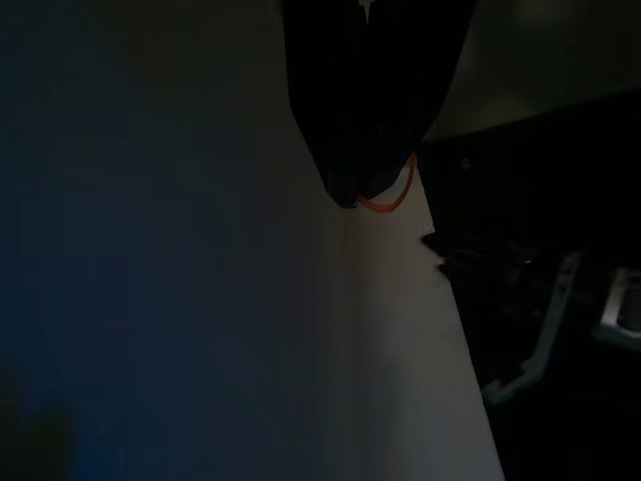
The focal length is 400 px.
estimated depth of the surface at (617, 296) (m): 0.256
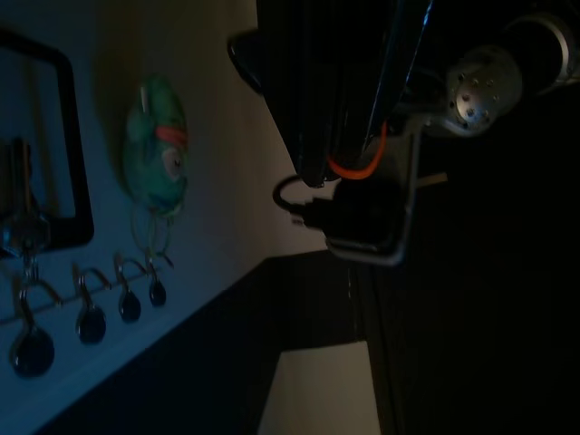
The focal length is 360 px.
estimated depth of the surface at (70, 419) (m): 0.184
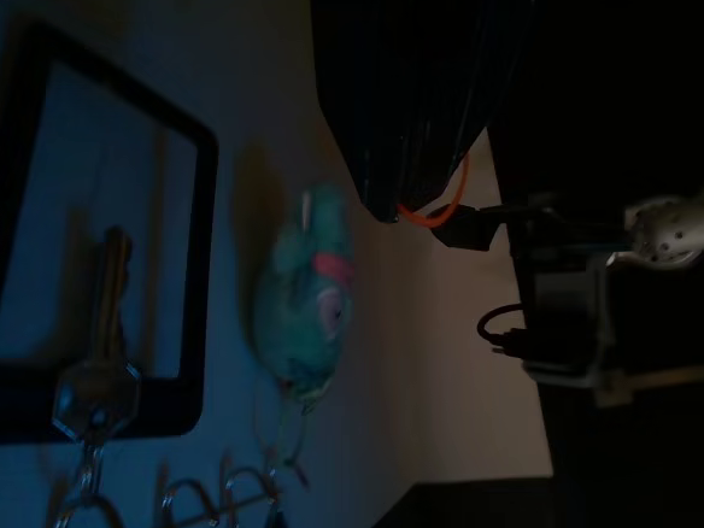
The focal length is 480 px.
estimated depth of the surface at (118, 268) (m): 0.119
